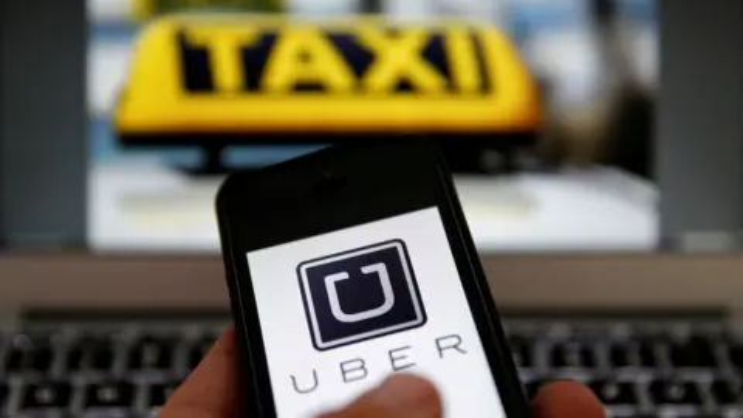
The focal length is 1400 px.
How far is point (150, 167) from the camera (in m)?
0.52
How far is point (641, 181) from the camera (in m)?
0.51
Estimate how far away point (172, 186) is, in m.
0.51
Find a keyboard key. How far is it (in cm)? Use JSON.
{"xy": [675, 392], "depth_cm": 43.6}
